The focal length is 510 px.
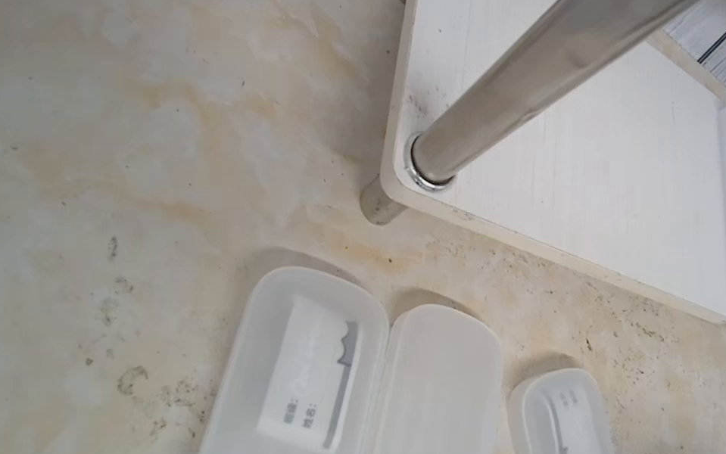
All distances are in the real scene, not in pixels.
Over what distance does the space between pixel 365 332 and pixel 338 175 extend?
8.9 centimetres

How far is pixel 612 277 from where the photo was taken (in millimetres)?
303

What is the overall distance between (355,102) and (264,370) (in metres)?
0.160

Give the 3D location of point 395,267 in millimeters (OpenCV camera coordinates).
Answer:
(23, 24, 308)

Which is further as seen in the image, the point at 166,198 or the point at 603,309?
the point at 603,309

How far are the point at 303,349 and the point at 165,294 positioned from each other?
0.067 m

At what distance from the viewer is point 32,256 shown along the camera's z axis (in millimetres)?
241

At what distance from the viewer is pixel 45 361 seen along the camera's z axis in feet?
0.761

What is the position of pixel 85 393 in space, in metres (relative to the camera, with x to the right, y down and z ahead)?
(-0.112, 0.066, 0.234)

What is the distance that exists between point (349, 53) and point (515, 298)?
0.188 meters

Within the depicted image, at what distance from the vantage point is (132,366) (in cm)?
24.3

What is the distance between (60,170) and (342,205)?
0.430 feet

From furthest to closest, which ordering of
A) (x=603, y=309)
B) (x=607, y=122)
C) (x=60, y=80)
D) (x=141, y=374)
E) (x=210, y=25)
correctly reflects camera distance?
1. (x=603, y=309)
2. (x=607, y=122)
3. (x=210, y=25)
4. (x=60, y=80)
5. (x=141, y=374)

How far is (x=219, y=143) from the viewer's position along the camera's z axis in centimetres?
28.6

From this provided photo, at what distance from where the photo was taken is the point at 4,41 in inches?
10.24

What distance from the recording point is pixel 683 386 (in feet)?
1.279

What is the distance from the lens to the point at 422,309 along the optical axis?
0.301 m

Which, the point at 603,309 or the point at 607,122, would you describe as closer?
the point at 607,122

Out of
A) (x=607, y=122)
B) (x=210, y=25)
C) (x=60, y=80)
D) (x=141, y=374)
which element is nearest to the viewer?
(x=141, y=374)

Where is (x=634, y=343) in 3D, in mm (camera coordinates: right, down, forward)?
(222, 89, 377)

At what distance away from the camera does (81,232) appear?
250mm

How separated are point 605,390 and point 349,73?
27.9 cm

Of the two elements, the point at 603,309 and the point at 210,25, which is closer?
the point at 210,25
